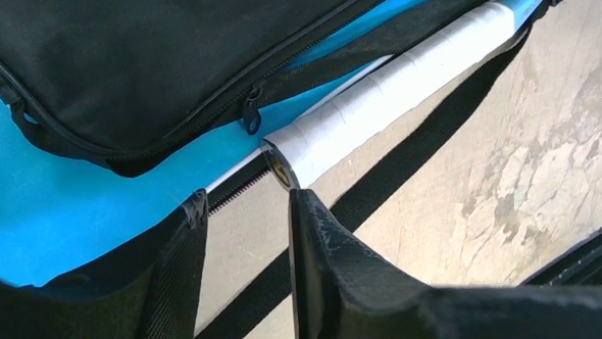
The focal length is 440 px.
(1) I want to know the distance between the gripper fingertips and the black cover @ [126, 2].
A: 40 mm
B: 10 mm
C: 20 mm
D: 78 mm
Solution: D
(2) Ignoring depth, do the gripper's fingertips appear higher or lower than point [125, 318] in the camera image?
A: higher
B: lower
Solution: A
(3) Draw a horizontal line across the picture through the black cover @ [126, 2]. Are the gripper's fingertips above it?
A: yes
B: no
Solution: B
